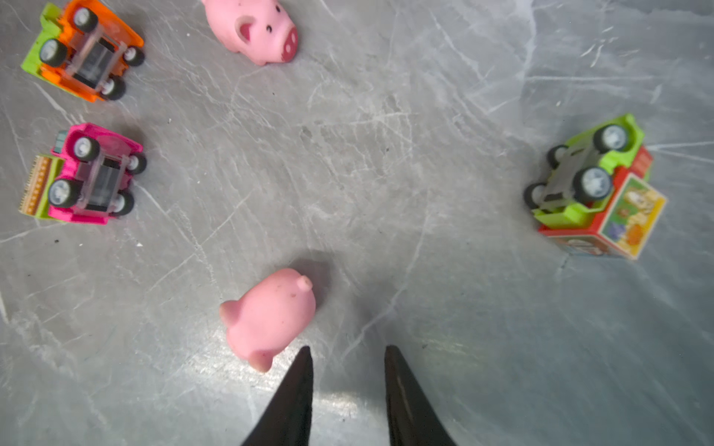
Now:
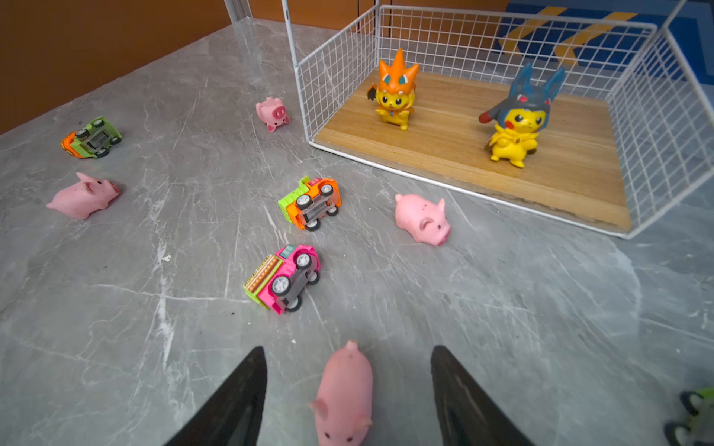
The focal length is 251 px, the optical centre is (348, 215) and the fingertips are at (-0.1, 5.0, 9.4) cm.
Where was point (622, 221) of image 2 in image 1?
out of view
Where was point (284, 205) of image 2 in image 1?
[33, 70]
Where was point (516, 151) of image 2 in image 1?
out of view
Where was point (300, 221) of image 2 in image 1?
[78, 89]
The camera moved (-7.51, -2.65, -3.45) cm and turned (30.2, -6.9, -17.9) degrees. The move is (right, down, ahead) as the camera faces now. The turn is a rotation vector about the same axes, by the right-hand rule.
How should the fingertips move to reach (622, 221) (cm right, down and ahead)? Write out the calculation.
Match in image 1: out of view, so can't triangulate
Depth ≈ 19.5 cm
Right of the camera = (x − centre x) × depth ÷ focal length = (622 − 348) × 19.5 ÷ 251 = 21.3 cm
Down from the camera = (y − centre y) × depth ÷ focal length = (221 − 215) × 19.5 ÷ 251 = 0.5 cm
From the fingertips = (right, down, depth) − fingertips = (21.3, 0.5, 19.5) − (-0.1, 5.0, 9.4) = (21.4, -4.5, 10.1) cm
Would the fingertips close on that exact spot? no
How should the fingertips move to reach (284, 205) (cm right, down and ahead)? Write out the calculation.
Match in image 1: (33, 70)
Lens distortion: small
Corrected for the turn = (33, 70) rotated by (-30.2, 6.9, 17.9) degrees = (171, 162)
Shift in x = 171 − 284 = -113 px
Pixels from centre = 171 − 348 = -177 px
Depth = (focal length × move right − pixels from centre × move ahead) ÷ shift = (251 × (-7.51) − (-177) × (-3.45)) ÷ (-113) = (-1885.01 − 610.65) ÷ (-113) = -2495.66 ÷ (-113) = 22.1 cm
Right of the camera = (x − centre x) × depth ÷ focal length = (284 − 348) × 22.1 ÷ 251 = -5.6 cm
Down from the camera = (y − centre y) × depth ÷ focal length = (205 − 215) × 22.1 ÷ 251 = -0.9 cm
From the fingertips = (right, down, depth) − fingertips = (-5.6, -0.9, 22.1) − (-0.1, 5.0, 9.4) = (-5.5, -5.9, 12.7) cm
Would the fingertips close on that exact spot? no
